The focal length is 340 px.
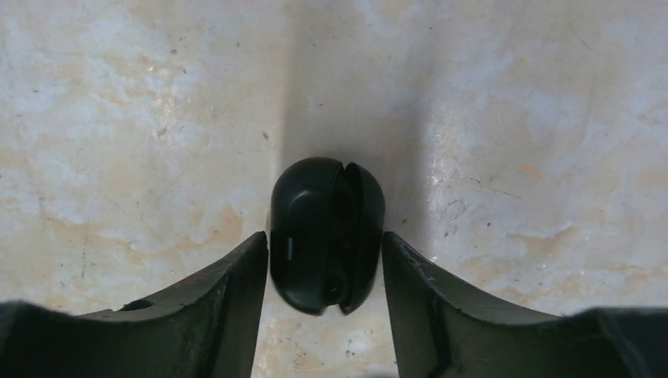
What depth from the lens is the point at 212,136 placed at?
0.144 meters

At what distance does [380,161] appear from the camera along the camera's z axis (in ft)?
0.463

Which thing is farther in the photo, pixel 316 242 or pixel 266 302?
pixel 266 302

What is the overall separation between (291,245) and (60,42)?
126 mm

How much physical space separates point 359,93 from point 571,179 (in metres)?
0.092

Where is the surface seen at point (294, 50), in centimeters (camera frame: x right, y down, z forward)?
(-1.5, -5.4, 13.0)

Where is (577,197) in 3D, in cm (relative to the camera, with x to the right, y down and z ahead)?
(10.0, 0.2, 13.9)

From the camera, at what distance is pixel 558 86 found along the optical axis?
126 mm

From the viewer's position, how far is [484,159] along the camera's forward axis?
137mm

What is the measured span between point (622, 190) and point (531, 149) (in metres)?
0.042

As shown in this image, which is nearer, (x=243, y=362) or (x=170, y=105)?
(x=243, y=362)

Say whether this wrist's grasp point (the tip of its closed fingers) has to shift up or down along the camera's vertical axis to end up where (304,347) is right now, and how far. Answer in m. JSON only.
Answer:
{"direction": "down", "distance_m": 0.060}

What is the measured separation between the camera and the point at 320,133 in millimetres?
140

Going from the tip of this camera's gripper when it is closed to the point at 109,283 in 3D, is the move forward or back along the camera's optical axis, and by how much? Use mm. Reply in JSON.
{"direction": "forward", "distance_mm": 25}

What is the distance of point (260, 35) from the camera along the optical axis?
0.130 m

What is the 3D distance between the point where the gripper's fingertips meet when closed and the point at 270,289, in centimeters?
4.2

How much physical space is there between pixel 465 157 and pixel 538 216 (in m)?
0.041

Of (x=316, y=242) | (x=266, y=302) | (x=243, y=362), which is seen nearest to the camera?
(x=243, y=362)

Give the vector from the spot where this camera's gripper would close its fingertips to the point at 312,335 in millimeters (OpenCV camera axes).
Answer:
(-7, 52, 23)

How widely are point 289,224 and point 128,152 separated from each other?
0.276 feet

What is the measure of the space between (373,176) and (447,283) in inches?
2.50

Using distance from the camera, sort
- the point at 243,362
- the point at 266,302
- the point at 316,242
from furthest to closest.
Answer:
1. the point at 266,302
2. the point at 316,242
3. the point at 243,362

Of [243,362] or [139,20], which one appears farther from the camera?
[139,20]

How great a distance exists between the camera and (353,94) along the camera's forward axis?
13.4 cm

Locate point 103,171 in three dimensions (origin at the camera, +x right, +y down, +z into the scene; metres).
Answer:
(-0.105, -0.009, 0.154)

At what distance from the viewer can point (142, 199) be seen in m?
0.157

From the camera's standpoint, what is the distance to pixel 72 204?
161 millimetres
